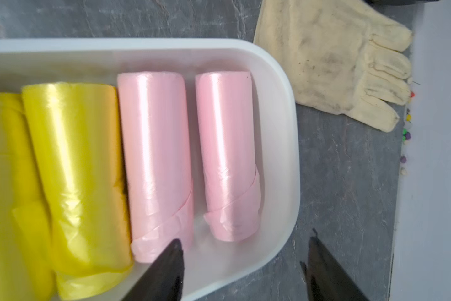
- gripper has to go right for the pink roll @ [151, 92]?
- No
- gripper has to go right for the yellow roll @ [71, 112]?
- No
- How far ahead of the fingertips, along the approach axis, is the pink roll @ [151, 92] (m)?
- About 0.071 m
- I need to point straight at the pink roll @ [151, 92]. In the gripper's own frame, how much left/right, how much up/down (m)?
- 0.061 m to the left, 0.049 m up
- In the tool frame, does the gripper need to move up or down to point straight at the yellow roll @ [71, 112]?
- Up
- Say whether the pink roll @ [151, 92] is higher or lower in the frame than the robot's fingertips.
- Higher
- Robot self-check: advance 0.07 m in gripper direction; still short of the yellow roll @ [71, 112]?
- No
